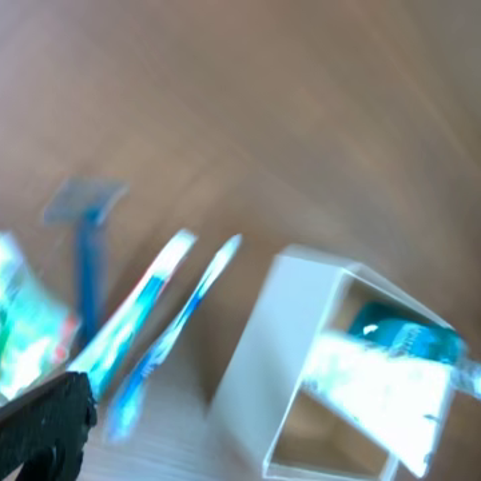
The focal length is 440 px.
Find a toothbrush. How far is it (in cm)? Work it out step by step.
Pixel: (127, 405)
Endpoints: (108, 440), (215, 254)
Size in pixels = √((215 − 108)² + (440 − 254)²) = 215 px
Actual size ≈ 18.8 cm
Distance = focal length × actual size / size in pixels = 440 × 18.8 / 215 = 38.5 cm
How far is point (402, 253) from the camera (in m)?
0.56
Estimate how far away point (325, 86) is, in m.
0.45
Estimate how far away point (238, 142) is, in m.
0.40
